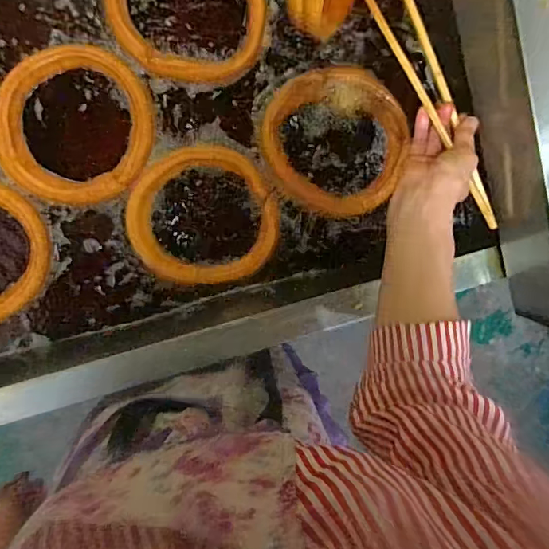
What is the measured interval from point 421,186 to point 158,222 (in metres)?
0.328

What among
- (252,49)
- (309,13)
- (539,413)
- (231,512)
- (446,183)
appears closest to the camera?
(231,512)

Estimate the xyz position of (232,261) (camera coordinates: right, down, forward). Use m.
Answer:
(-0.057, -0.017, 0.645)

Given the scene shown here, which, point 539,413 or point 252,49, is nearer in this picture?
point 252,49

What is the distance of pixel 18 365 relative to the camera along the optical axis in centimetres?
63.7

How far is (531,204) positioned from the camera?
0.538 meters

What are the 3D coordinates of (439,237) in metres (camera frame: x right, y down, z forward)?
(0.152, -0.035, 0.456)

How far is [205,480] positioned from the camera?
0.286 metres

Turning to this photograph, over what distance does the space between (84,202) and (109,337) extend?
7.13 inches

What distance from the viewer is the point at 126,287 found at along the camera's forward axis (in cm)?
63.7

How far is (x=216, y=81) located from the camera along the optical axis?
0.612 metres

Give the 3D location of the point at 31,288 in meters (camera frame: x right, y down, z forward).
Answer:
(-0.311, 0.018, 0.613)

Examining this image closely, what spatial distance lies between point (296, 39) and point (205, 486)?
0.549 meters

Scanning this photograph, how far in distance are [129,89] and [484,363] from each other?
1.354 m

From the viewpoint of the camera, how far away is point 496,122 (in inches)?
21.19

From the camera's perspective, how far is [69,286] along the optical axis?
624 mm

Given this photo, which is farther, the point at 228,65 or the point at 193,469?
the point at 228,65

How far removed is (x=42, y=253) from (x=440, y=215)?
18.64 inches

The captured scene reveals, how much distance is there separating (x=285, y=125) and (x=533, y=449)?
134.3cm

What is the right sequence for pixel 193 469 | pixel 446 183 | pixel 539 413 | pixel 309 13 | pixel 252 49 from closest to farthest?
pixel 193 469
pixel 446 183
pixel 309 13
pixel 252 49
pixel 539 413

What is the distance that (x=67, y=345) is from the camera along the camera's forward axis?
0.640m

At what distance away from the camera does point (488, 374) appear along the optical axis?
1533mm
